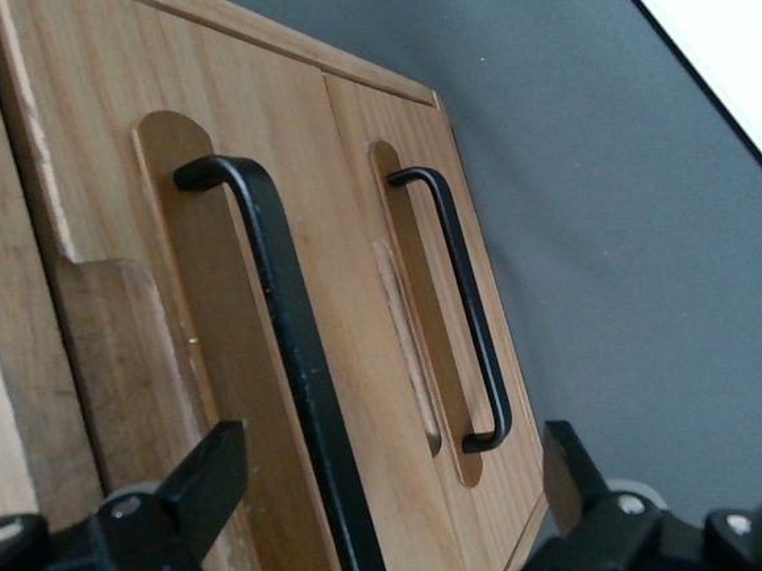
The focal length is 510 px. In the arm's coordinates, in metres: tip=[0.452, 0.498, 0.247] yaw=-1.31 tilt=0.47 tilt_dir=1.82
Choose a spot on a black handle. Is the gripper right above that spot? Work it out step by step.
Black handle: at (477, 442)
Where the gripper would land: (565, 283)
Offset right in the image ≈ -0.024 m
Offset up in the image ≈ -0.074 m
Image right, in the arm's axes = (cos(yaw), sin(yaw)) = (cos(-1.31), sin(-1.31)) = (0.258, -0.966)
Image up, in the arm's axes = (-sin(yaw), cos(yaw)) = (0.966, 0.258)
Move = offset right × image right + offset up × image up = -0.024 × (0.258, -0.966) + (-0.074) × (0.966, 0.258) = (-0.078, 0.004) m
Goal = tip + move = (0.452, 0.498) + (-0.078, 0.004) = (0.374, 0.502) m
Length of the move = √((-0.078)² + 0.004²) = 0.078 m
Lined up (within 0.02 m)? 0.078 ≥ 0.02, so no
